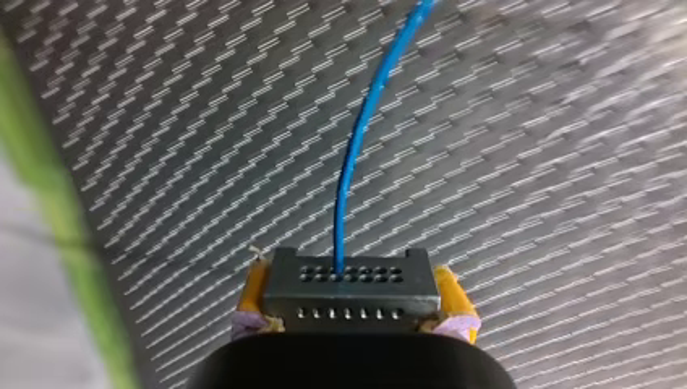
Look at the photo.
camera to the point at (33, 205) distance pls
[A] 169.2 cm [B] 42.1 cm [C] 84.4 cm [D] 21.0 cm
B
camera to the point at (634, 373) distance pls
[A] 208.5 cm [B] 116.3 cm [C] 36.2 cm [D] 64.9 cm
C
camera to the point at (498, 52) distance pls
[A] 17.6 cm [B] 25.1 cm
B
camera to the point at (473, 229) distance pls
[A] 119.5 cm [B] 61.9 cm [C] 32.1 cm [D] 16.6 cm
C
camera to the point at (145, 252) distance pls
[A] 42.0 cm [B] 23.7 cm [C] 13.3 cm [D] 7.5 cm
A
